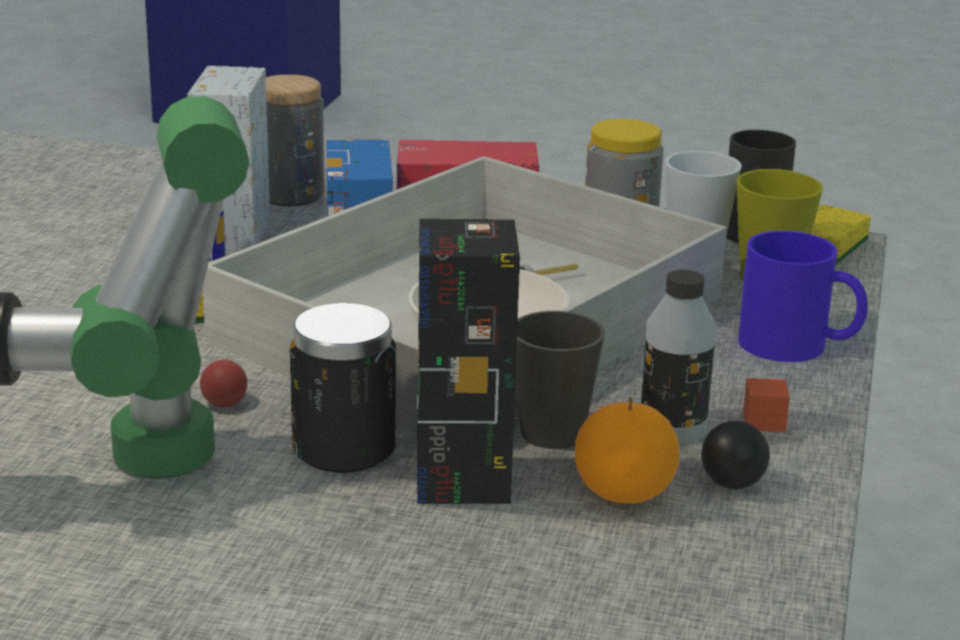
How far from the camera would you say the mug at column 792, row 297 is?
4.7 ft
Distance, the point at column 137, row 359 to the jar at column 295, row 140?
2.1 ft
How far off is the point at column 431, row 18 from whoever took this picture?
17.1 ft
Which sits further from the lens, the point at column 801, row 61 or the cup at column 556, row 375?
the point at column 801, row 61
